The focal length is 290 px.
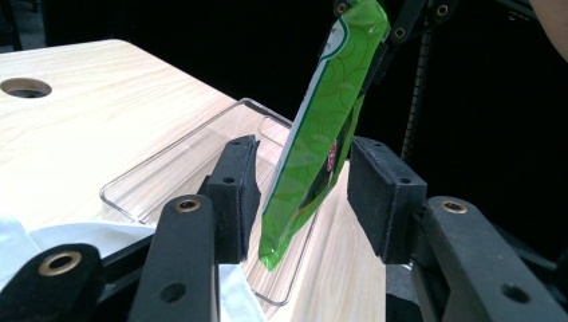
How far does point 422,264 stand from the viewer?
0.073m

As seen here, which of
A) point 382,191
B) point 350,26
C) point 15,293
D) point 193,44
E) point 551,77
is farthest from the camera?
point 193,44

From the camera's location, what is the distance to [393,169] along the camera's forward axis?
0.085 meters

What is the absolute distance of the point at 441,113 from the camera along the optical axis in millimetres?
879

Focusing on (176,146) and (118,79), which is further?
(118,79)

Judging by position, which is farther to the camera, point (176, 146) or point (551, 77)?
point (551, 77)

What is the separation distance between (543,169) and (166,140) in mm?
1024

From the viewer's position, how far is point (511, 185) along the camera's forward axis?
0.889 metres

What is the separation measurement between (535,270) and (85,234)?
19.0cm

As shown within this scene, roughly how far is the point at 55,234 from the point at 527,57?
100.5cm

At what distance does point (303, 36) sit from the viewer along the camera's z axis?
924 mm

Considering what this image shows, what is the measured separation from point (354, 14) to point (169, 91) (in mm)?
447

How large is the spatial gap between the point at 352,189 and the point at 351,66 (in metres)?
0.053

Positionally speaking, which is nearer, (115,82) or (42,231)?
(42,231)

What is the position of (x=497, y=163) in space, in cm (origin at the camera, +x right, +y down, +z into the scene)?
(65.3, 0.8, 87.3)

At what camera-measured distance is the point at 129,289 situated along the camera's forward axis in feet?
0.204

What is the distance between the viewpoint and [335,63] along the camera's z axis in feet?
0.407

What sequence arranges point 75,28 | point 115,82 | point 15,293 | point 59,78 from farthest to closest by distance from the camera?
point 75,28 → point 115,82 → point 59,78 → point 15,293

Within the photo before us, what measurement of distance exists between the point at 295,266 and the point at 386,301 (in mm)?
187

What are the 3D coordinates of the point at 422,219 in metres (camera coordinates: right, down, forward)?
(0.036, 0.015, 0.074)

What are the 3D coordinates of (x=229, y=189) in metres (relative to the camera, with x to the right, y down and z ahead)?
(-0.014, 0.008, 0.078)

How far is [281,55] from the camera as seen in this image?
982 millimetres

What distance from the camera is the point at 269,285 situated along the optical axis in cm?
28.9
